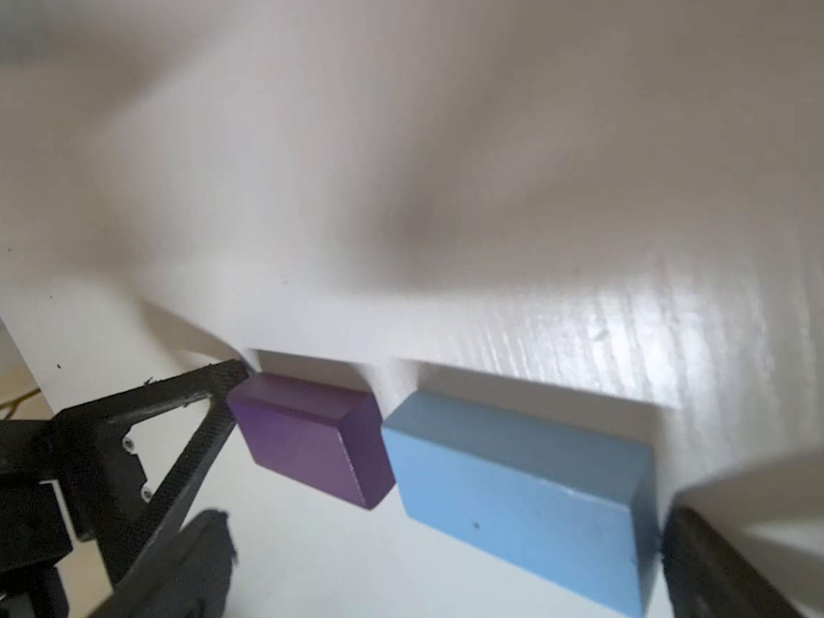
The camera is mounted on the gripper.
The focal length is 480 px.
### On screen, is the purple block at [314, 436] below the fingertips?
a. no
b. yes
a

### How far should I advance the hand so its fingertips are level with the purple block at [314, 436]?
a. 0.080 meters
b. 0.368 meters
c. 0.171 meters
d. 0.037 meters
d

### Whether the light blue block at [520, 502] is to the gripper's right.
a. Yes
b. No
a

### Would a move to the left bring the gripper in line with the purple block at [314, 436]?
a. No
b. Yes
b

